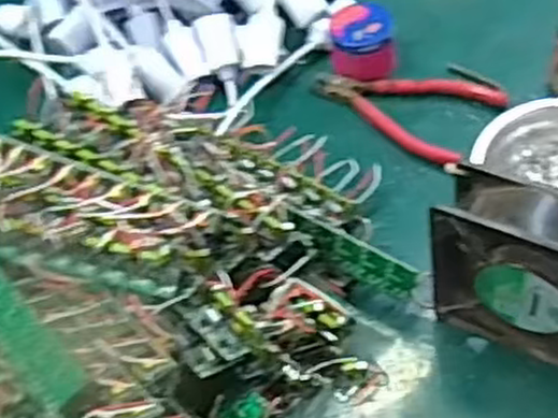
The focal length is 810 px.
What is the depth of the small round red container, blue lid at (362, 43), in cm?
66.1
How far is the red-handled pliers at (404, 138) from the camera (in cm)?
65.3
